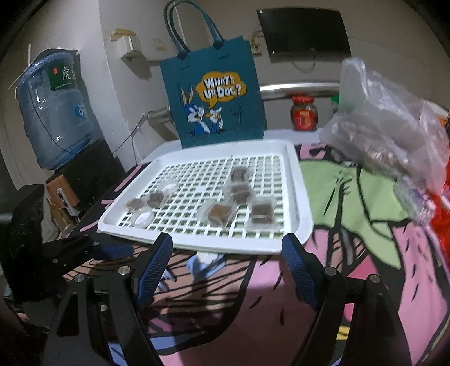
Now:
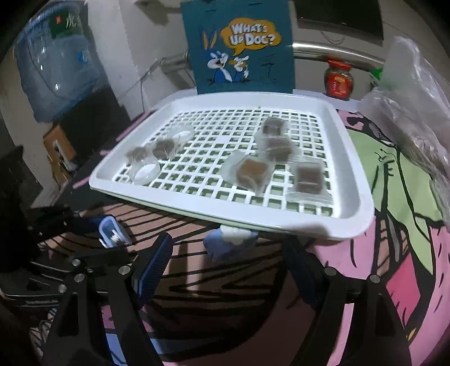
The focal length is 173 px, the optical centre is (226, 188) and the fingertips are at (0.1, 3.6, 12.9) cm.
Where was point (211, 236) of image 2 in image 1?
[190, 260]
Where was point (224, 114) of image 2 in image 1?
[203, 166]
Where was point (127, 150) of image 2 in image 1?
[127, 201]
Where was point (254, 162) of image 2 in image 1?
[220, 206]
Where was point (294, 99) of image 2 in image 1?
[259, 144]
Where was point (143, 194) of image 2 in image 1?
[142, 234]
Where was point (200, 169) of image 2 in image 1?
[184, 214]
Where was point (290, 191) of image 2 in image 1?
[248, 224]
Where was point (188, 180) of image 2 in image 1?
[175, 223]
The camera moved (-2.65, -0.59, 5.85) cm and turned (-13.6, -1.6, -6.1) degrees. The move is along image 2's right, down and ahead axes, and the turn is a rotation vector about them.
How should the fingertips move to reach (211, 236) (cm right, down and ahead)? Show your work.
Match in image 1: (190, 260)
Lens distortion: too large to triangulate
Depth ≈ 12.1 cm
Right of the camera = (x - centre x) * depth / focal length = (211 - 226) * 12.1 / 173 = -1.0 cm
Down from the camera = (y - centre y) * depth / focal length = (236 - 188) * 12.1 / 173 = 3.4 cm
From the fingertips = (right, down, depth) - fingertips = (-1.0, 3.4, 12.1) - (0.1, 3.6, 12.9) = (-1.1, -0.2, -0.8) cm
Between the fingers? yes
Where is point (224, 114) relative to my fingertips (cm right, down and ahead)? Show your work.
Match in image 1: (203, 166)
Lens distortion: too large to triangulate
Depth ≈ 28.3 cm
Right of the camera ≈ -0.2 cm
Down from the camera ≈ -12.9 cm
From the fingertips = (right, down, depth) - fingertips = (-0.2, -12.9, 28.3) - (0.1, 3.6, 12.9) = (-0.3, -16.5, 15.4) cm
Between the fingers? no
